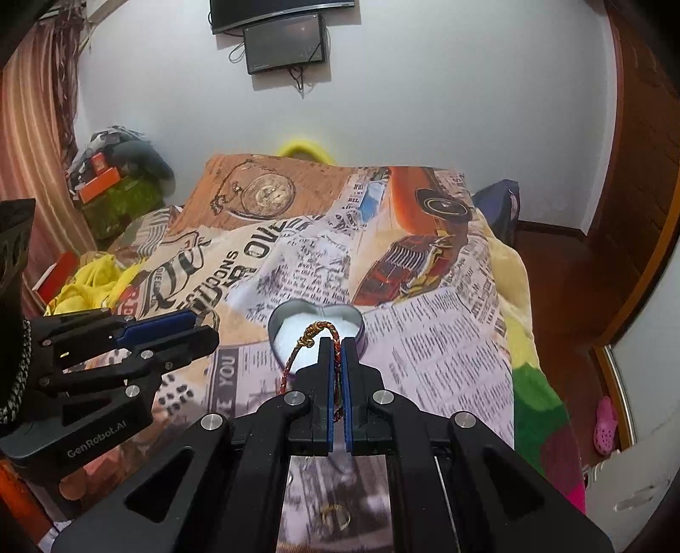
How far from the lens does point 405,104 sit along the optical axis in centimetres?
105.9

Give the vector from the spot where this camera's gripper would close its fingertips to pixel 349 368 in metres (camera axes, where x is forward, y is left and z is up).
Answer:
(-0.034, -0.006, 0.004)

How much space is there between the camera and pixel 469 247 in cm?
40.1

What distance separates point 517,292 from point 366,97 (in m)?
1.16

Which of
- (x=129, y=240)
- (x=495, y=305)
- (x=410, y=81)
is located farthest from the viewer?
(x=410, y=81)

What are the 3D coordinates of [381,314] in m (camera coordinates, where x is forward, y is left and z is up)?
(0.301, -0.058, -0.039)

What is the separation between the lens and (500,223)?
43.31 inches

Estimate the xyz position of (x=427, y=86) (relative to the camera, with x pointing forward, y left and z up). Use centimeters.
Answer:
(97.1, -47.4, 96.0)

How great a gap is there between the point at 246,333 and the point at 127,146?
62.58 inches

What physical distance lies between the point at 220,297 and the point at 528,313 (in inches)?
19.77

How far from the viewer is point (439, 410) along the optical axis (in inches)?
7.84

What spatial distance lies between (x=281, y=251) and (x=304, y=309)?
0.366 feet

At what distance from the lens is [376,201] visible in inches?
25.15

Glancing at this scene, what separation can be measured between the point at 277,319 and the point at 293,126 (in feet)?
4.15

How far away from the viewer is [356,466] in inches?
6.61

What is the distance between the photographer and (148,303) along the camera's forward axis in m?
0.35

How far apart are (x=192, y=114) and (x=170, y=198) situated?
63.8 cm

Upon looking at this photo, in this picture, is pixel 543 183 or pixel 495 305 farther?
pixel 543 183

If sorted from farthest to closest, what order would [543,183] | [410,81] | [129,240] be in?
[543,183] → [410,81] → [129,240]

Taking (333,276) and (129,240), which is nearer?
(333,276)

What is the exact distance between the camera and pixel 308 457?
0.583 feet

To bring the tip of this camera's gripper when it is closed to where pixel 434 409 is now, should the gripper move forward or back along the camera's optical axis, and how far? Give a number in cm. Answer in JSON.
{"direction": "forward", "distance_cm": 7.1}

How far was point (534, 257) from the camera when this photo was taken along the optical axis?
1.23m

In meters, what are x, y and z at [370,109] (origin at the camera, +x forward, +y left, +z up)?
(1.103, -0.196, 0.860)

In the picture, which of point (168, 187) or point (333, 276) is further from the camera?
point (168, 187)

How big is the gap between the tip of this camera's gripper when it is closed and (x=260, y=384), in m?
0.15

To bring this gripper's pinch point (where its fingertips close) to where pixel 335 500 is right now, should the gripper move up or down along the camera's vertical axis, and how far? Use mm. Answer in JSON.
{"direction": "down", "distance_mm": 127}
